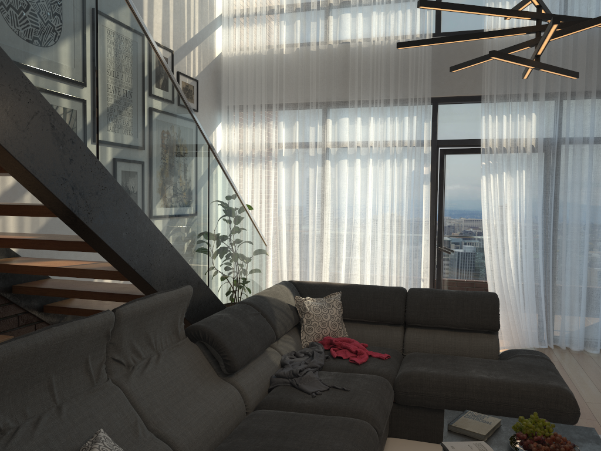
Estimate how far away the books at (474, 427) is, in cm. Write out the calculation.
Endpoints: (447, 429), (500, 420)
Real size ≈ 25.8 cm
Size in pixels = √((500 − 447)² + (429 − 420)²) = 54 px
Focal length ≈ 520 px
Distance = focal length × real size ÷ size in pixels = 520 × 25.8 ÷ 54 = 248.4 cm
